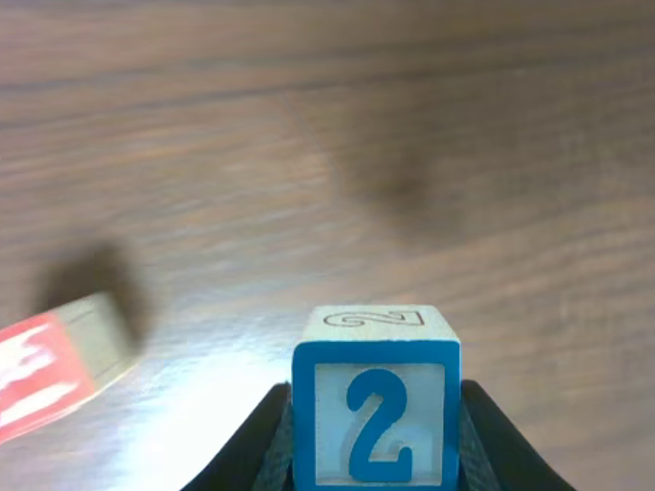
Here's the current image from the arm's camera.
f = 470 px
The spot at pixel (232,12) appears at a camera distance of 6.4 inches.
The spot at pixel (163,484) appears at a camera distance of 7.2 inches.
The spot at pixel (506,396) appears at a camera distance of 6.6 inches.
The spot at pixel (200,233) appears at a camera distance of 6.7 inches.
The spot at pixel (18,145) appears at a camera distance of 6.8 inches.
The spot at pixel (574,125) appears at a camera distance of 6.1 inches.
